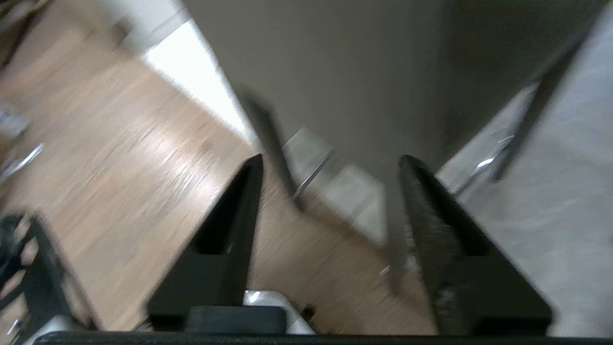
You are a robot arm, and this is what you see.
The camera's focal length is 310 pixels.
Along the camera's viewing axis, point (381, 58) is 173 mm out.
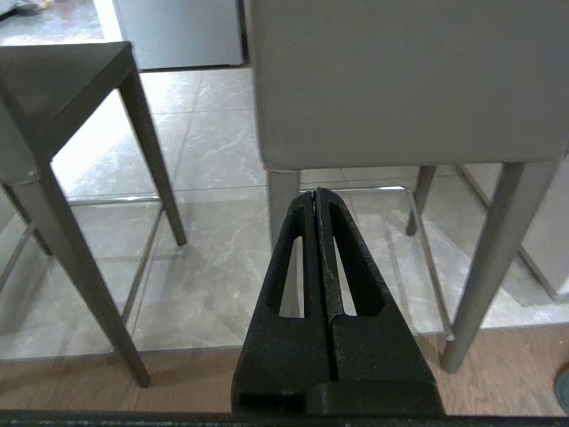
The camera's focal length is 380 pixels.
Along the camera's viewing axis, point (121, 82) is 699 mm out.
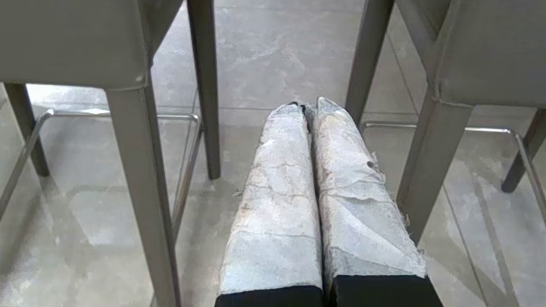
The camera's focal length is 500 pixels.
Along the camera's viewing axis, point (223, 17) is 1667 mm out.
